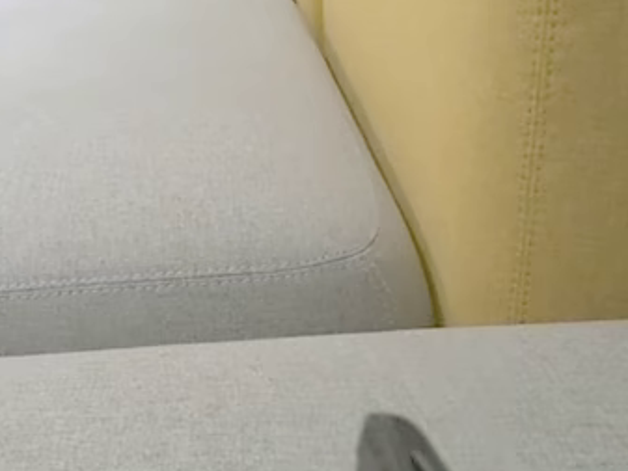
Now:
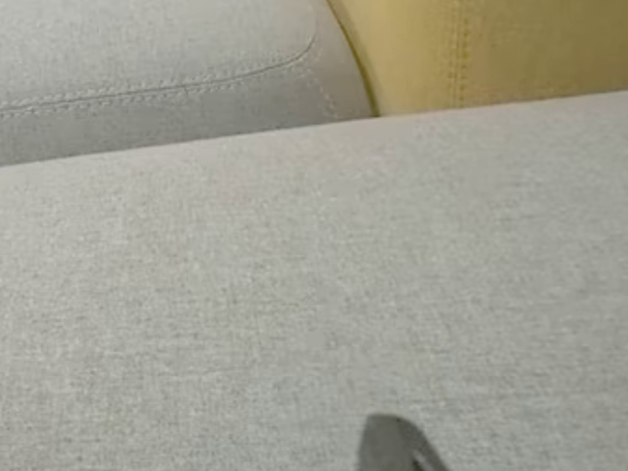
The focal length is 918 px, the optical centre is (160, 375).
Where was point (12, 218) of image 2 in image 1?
[79, 420]
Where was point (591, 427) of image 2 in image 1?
out of view
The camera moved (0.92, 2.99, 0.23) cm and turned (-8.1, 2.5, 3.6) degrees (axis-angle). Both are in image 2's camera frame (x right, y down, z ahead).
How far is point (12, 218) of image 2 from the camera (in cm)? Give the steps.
Same point in image 1: (79, 420)
Lens distortion: small
Corrected for the turn = (79, 420) rotated by (8.1, -2.5, -3.6) degrees = (37, 296)
Parallax in y = 296 − 218 = 78 px
Pixels from centre = 296 − 375 = -79 px
Depth = (focal length × move down − pixels from centre × move ahead) ÷ parallax = (918 × 2.99 − (-79) × 0.23) ÷ 78 = (2744.82 − (-18.17)) ÷ 78 = 2762.99 ÷ 78 = 35.4 cm
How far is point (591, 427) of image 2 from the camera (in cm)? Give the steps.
Same point in image 1: out of view, so can't triangulate
Depth by eye ≈ 22.1 cm
